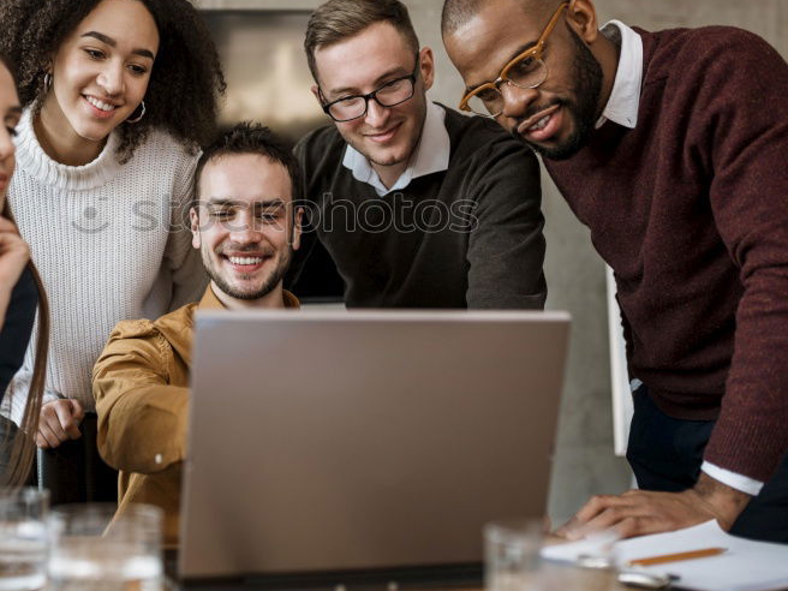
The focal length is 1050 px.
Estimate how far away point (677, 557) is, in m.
1.156
